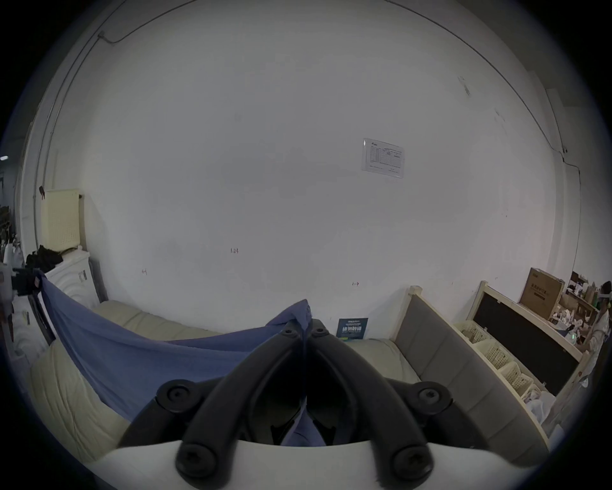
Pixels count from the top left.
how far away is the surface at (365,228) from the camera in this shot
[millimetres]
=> about 835 mm
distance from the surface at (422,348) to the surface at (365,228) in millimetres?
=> about 646 mm
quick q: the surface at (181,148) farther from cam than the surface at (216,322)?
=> nope
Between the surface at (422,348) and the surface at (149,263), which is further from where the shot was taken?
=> the surface at (149,263)
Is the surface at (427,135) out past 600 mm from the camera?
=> yep
